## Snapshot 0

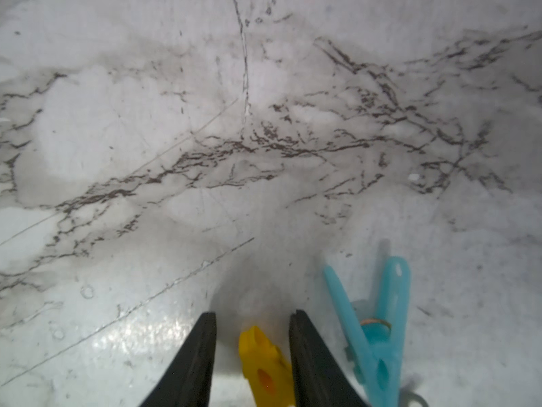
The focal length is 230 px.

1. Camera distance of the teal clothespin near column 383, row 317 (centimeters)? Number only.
10
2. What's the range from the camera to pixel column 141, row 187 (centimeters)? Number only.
9
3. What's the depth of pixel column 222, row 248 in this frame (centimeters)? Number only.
9
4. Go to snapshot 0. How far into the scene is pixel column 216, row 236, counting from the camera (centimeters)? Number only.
9
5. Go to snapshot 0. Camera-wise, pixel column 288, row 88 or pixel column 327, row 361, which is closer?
pixel column 327, row 361
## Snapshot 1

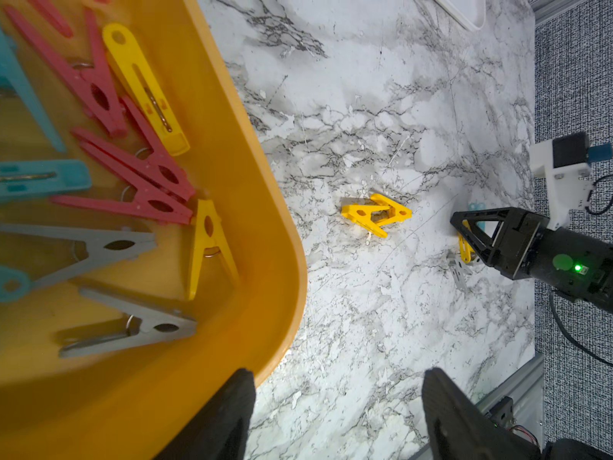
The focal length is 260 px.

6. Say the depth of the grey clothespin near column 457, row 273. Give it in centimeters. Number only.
33
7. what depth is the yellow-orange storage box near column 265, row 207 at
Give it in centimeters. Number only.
13
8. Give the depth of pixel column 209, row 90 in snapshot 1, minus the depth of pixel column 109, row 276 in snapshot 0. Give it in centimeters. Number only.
3
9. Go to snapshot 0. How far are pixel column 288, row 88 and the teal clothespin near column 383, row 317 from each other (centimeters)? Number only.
10
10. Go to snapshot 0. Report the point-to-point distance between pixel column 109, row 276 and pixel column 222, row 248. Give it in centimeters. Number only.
5
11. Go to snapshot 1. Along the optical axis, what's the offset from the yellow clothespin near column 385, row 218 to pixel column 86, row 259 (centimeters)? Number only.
-12
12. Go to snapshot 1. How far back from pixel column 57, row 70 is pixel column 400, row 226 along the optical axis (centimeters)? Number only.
14
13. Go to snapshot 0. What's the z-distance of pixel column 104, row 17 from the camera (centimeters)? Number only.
8
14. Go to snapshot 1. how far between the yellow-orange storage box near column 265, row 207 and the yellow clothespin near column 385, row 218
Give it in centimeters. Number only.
15
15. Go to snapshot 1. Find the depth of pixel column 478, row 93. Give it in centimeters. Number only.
36
